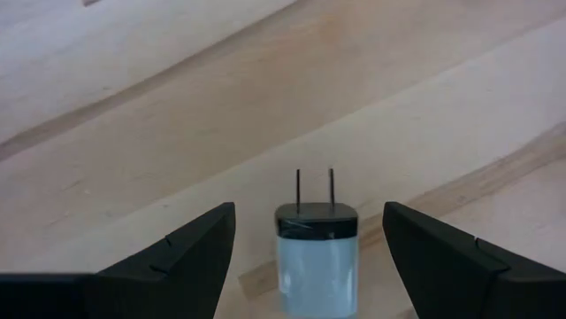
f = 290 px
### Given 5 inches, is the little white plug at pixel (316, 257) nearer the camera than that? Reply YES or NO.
YES

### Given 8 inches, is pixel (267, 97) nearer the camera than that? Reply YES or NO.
YES

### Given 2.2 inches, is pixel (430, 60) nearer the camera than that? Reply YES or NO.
NO

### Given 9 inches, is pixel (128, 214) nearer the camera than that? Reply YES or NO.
YES

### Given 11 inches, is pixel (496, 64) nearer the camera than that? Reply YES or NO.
YES

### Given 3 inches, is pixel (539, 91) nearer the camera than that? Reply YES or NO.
NO

